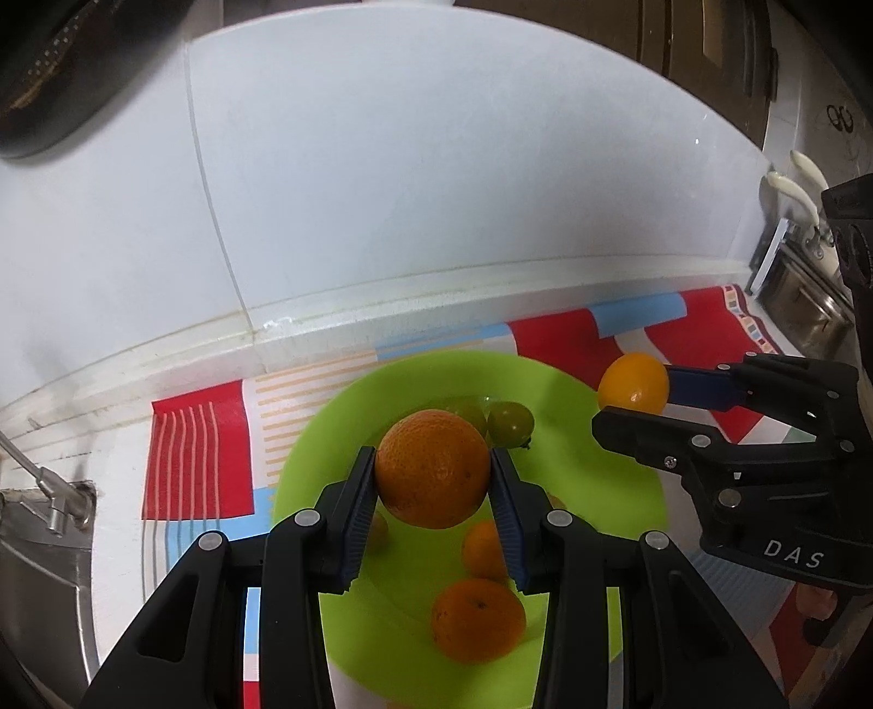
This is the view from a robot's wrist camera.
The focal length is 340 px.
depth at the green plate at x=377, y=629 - 11.9 cm
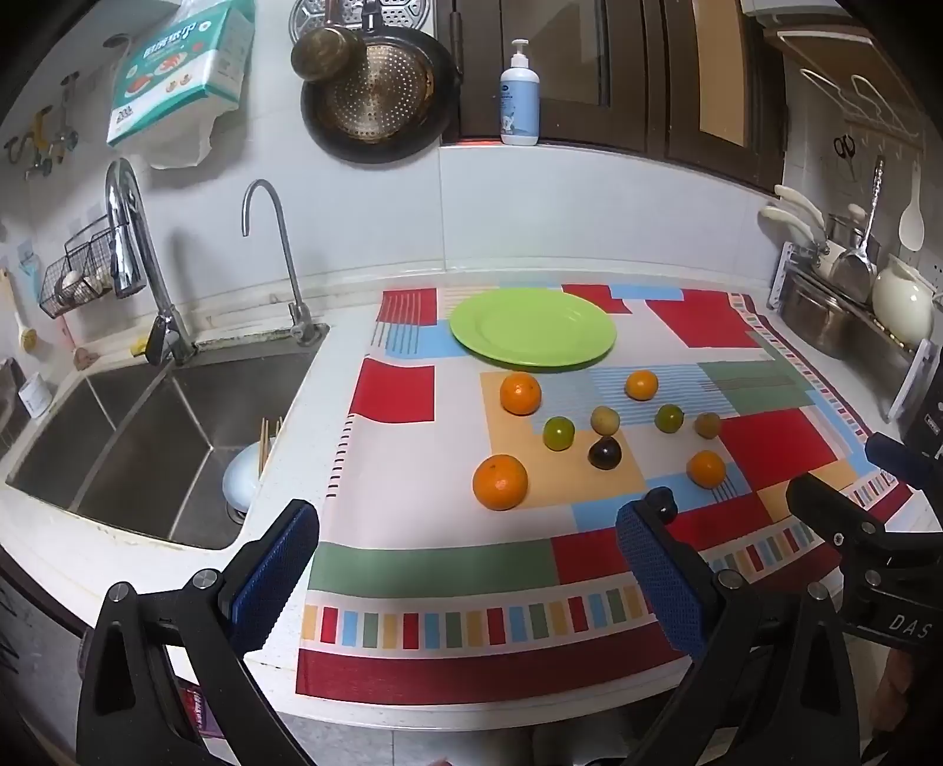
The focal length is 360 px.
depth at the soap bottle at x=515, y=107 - 39.9 cm
